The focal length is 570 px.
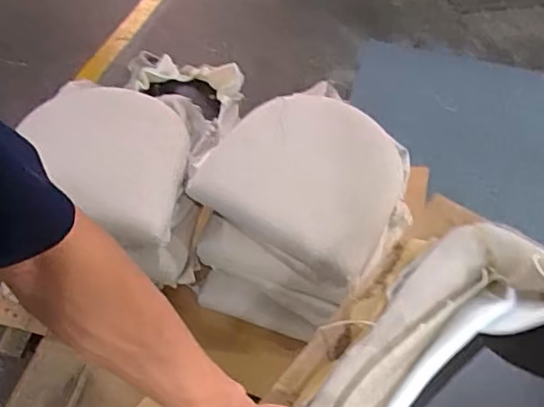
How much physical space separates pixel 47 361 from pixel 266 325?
0.57 m

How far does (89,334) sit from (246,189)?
0.97 m

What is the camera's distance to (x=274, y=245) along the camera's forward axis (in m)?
1.32

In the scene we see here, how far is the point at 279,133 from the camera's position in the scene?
1.47 metres

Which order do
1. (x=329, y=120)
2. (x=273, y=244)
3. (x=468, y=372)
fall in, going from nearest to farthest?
(x=468, y=372)
(x=273, y=244)
(x=329, y=120)

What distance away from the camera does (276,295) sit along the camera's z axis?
145.7 cm

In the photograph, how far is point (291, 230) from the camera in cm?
131.1

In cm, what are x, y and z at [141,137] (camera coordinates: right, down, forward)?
(-35.1, -17.9, 152.8)

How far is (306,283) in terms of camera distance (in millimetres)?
1327

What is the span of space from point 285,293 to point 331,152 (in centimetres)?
37.5

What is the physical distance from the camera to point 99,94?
1600 millimetres

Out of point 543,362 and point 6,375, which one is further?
point 6,375

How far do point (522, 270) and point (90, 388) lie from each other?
1086 millimetres

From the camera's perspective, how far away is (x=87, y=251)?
40.5 cm

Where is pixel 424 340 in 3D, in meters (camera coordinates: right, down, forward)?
(0.142, 0.127, 0.527)

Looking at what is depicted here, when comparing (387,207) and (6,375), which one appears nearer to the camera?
(387,207)

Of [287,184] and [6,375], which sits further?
[6,375]

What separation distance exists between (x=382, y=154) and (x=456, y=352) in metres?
0.93

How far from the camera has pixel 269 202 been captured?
4.473 ft

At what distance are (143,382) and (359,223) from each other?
35.87 inches

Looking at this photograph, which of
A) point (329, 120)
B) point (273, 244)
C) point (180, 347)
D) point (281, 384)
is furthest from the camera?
point (329, 120)

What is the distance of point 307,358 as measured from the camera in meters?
0.61

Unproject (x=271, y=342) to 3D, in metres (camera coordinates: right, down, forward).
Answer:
(-0.001, 0.390, 1.588)
